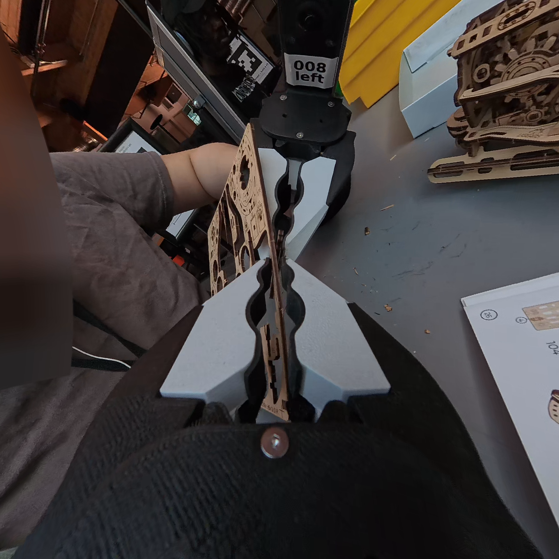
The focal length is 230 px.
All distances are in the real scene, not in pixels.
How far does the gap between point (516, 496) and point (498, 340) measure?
0.057 m

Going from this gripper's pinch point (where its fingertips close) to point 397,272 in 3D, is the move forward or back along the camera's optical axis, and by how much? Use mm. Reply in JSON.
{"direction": "forward", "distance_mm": 20}

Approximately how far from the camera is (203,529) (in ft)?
0.129

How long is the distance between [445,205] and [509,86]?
71 millimetres

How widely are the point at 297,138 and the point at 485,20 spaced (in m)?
0.121

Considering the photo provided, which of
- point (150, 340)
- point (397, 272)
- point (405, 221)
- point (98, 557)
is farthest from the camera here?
point (150, 340)

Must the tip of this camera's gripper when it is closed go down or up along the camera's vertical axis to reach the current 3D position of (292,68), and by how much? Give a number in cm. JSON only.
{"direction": "up", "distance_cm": 14.6}

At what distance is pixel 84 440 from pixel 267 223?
123mm

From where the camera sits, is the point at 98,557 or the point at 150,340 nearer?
the point at 98,557

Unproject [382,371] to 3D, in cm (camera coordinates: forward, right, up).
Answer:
(6.9, 3.0, -2.7)

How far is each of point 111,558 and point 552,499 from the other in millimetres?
118

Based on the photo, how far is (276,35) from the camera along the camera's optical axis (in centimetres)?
340.2

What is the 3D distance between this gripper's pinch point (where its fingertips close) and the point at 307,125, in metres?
0.119

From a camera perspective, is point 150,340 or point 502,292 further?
point 150,340

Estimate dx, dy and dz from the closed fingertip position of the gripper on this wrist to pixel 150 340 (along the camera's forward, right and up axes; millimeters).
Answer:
(141, -160, -89)

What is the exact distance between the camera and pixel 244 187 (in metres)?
0.182

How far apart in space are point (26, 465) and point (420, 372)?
1.019 ft

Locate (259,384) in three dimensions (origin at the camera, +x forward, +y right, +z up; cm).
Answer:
(7.9, -0.7, -3.5)

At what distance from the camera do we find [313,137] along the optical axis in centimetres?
18.5

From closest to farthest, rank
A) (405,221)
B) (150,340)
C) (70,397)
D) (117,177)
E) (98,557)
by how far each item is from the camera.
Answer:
(98,557) < (405,221) < (70,397) < (150,340) < (117,177)

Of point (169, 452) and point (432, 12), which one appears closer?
point (169, 452)

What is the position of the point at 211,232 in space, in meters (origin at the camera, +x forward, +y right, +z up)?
(0.248, -0.072, 0.050)

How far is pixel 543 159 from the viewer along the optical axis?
0.126 m

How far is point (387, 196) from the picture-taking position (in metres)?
0.230

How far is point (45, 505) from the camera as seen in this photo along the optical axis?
0.664ft

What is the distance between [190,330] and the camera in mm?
84

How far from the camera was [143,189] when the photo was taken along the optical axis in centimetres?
37.1
